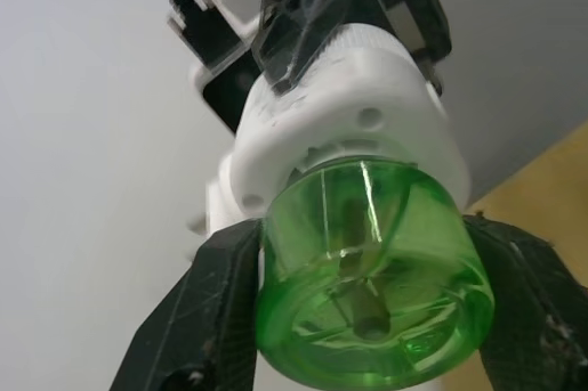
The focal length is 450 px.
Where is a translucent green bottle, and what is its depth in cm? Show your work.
Pixel: (376, 302)
Endpoints: (264, 275), (485, 275)
Size in the image = 485 - 264 = 221 px
True size ≈ 3.7 cm
Distance from the camera = focal length * true size / size in the image = 450 * 3.7 / 221 = 7.5 cm
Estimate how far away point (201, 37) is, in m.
0.154
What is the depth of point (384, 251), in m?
0.076
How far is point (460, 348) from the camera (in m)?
0.079
